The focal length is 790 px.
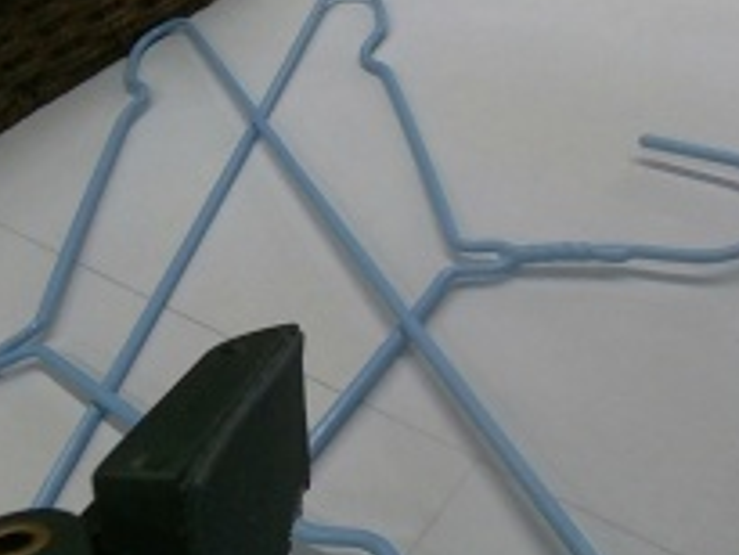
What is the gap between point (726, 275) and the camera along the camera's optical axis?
0.688ft

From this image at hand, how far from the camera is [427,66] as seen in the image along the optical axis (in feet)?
1.102

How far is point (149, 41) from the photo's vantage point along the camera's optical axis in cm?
41.9

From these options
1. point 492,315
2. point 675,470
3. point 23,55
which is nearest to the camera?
point 675,470

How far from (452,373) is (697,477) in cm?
6.9

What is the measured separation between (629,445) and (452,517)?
1.81 inches

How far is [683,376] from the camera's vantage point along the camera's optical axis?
0.622 feet

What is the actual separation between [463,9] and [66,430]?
248 mm

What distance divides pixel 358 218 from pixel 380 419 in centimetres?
8.8

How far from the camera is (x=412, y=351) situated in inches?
8.77

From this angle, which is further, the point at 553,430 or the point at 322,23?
the point at 322,23

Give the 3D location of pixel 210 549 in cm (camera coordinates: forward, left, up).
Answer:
(7.0, 1.4, -2.4)

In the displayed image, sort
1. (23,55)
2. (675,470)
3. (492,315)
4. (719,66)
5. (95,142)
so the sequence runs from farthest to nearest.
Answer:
1. (23,55)
2. (95,142)
3. (719,66)
4. (492,315)
5. (675,470)

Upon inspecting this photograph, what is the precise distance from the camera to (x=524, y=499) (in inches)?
7.05

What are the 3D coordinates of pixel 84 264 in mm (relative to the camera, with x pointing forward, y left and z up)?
(297, 99, 4)

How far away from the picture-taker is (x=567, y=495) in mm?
176

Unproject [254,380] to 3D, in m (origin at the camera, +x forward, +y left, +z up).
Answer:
(0.085, 0.012, -0.011)

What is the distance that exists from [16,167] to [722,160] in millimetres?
288

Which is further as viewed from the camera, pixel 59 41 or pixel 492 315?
pixel 59 41

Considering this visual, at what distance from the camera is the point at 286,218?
0.936ft

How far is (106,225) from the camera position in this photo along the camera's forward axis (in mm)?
313

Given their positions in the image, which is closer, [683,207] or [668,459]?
[668,459]

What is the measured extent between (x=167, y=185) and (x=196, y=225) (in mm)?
38
